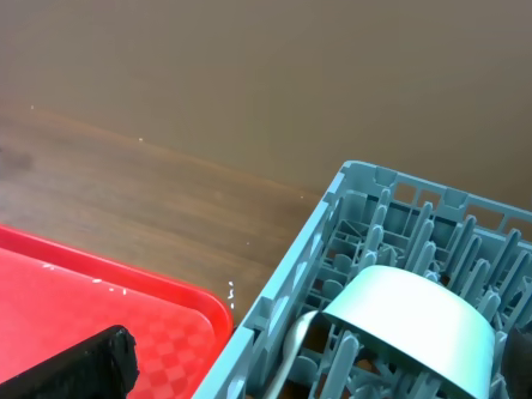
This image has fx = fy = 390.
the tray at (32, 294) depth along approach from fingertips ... 18.6cm
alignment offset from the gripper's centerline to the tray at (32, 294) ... left: 23.8cm, down: 13.0cm
